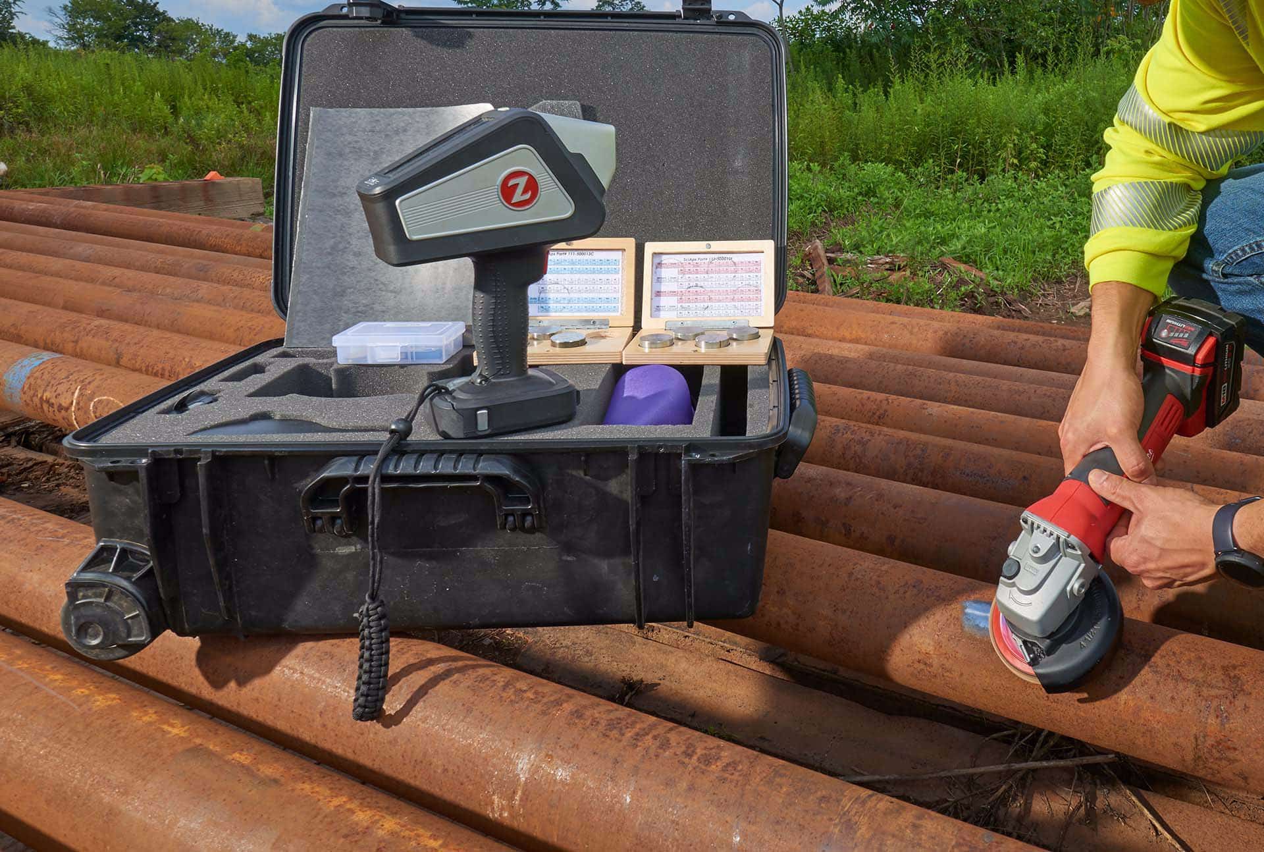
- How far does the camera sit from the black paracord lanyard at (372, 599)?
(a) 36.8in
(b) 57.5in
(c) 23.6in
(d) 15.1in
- (a)
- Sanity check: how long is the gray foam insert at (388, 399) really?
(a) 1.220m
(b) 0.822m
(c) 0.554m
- (c)
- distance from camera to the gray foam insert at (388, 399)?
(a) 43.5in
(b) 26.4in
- (a)
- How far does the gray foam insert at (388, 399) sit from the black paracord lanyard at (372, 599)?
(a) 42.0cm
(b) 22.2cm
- (b)
